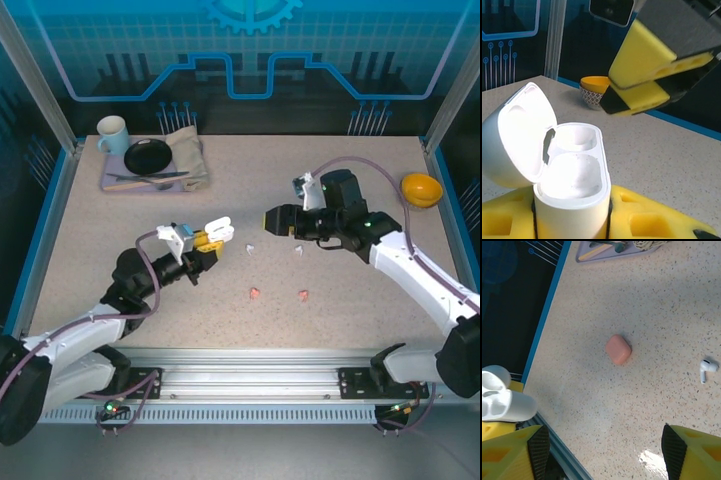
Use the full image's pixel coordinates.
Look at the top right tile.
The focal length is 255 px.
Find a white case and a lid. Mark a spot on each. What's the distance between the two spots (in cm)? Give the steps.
White case: pixel (570, 213), depth: about 6.0 cm
Lid: pixel (514, 138), depth: about 6.4 cm
Offset across the image: about 2.2 cm
Depth offset = 6.4 - 6.0 = 0.4 cm
Distance = sqrt(offset across the image^2 + depth offset^2) = sqrt(2.2^2 + 0.4^2) = 2.2 cm
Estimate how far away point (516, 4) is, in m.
0.73
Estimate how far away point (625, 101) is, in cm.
22.4
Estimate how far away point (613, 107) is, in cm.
22.3
